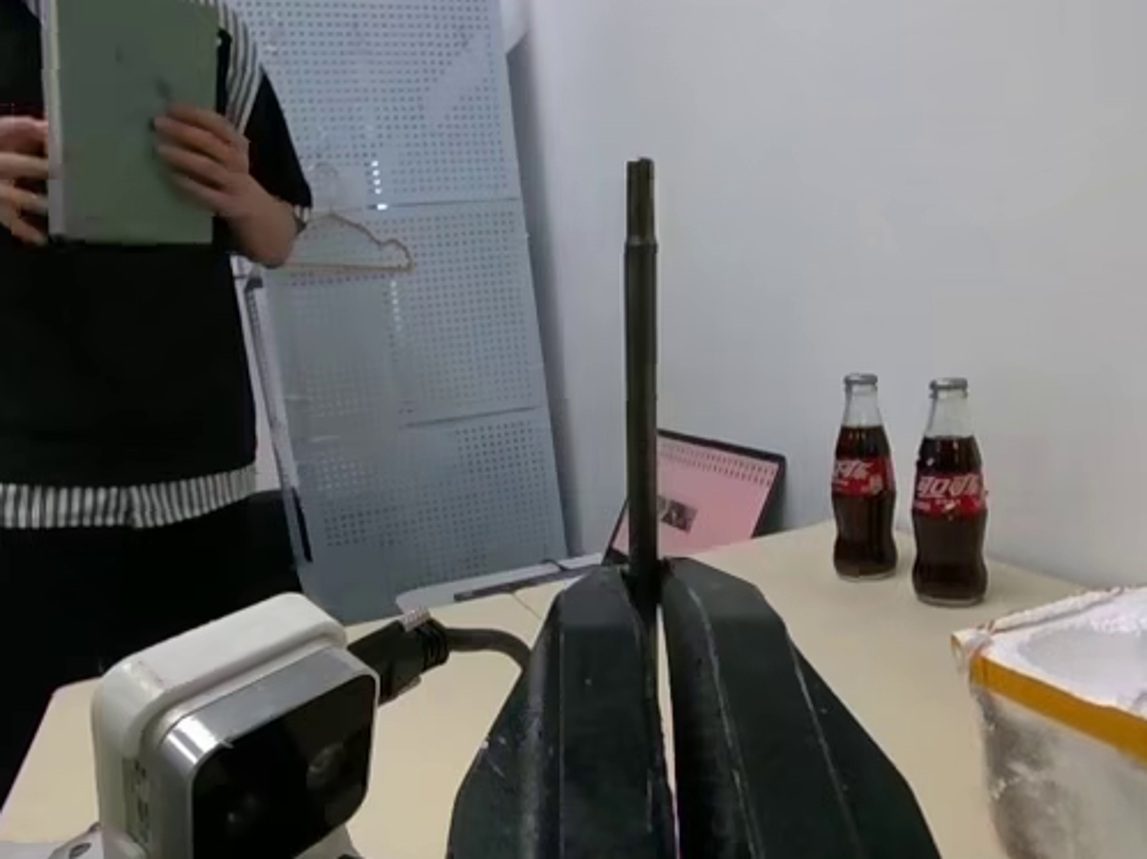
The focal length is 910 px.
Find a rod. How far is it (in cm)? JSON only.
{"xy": [641, 351], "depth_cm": 10.0}
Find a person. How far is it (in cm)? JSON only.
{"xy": [81, 302], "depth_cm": 87.7}
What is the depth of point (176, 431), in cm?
93.2
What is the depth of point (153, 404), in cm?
91.5
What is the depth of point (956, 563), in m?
0.68
